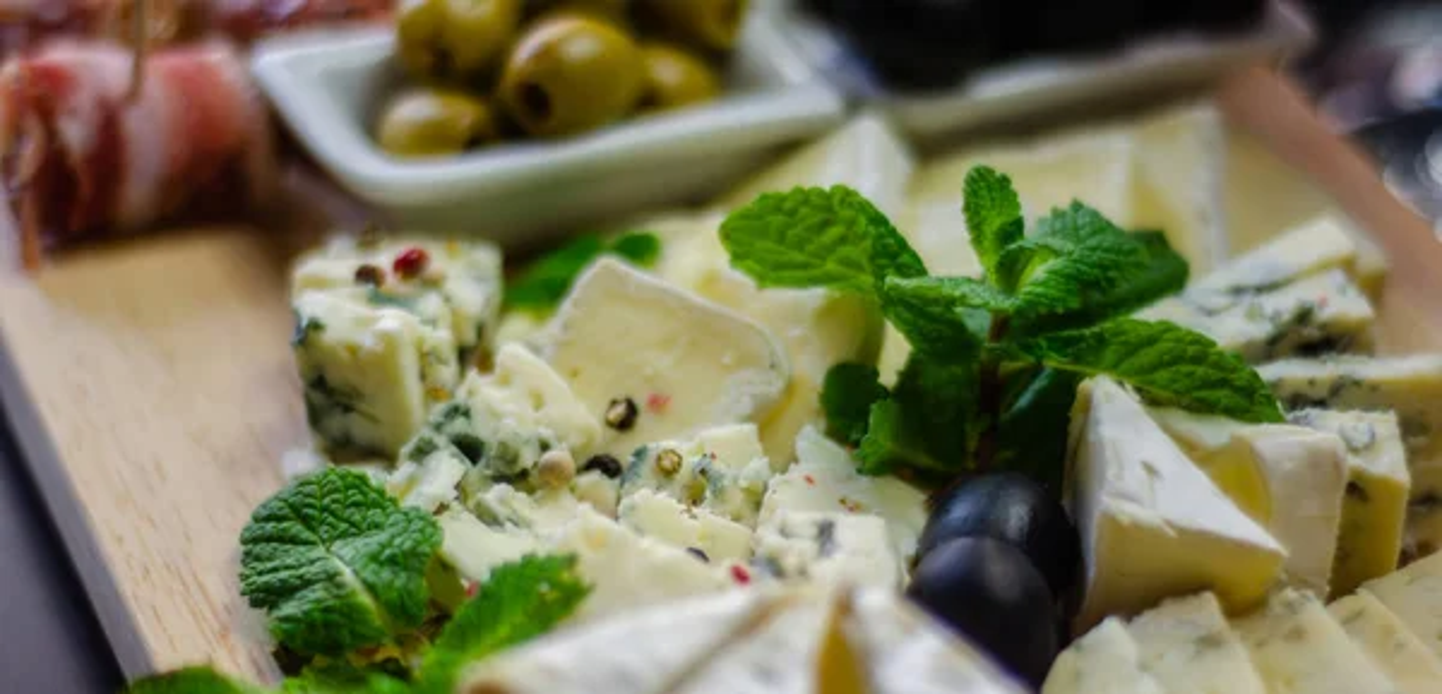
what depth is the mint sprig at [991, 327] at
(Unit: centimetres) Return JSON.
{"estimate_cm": 30.0}
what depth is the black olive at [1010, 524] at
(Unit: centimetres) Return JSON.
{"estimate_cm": 27.3}
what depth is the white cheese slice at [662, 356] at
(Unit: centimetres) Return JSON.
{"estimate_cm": 30.7}
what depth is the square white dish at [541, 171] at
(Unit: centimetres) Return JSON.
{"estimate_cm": 34.5}
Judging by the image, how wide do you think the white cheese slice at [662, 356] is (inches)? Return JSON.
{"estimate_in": 1.3}
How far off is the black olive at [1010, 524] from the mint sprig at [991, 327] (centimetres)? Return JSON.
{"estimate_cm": 3.6}
